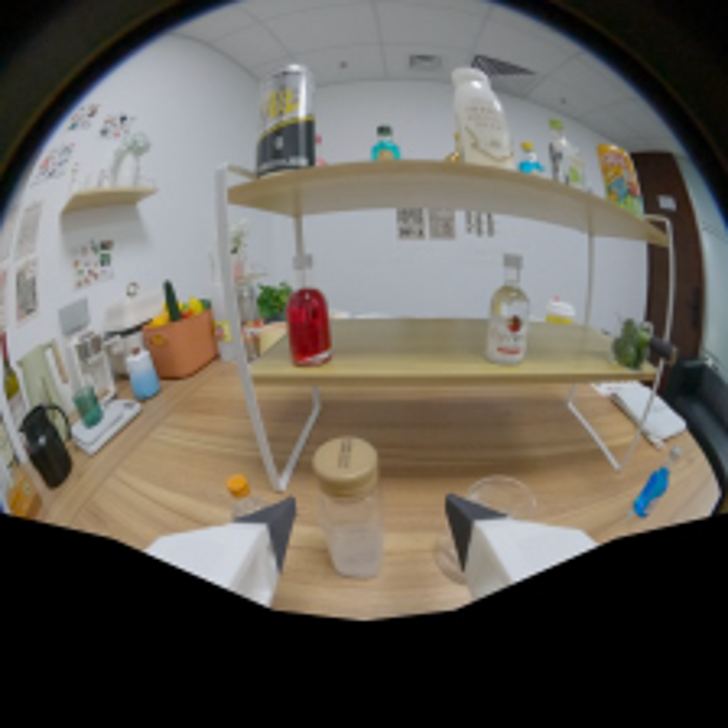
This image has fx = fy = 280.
- To crop the red-liquid bottle at pixel column 307, row 310 out of the photo while keeping the white bottle at pixel column 482, row 141, which edge should you trim from: top or bottom?
- Bottom
- Which half of a mirrored copy of this photo contains the white bottle at pixel column 482, row 141, right or left?
- Left
- Would the NumPy slice img[:, :img.shape[1] // 2] include the white bottle at pixel column 482, row 141?
- No
- Would a student be correct in claiming the camera is closer to the tan cap at pixel column 346, row 466 than to the red-liquid bottle at pixel column 307, row 310?
- Yes
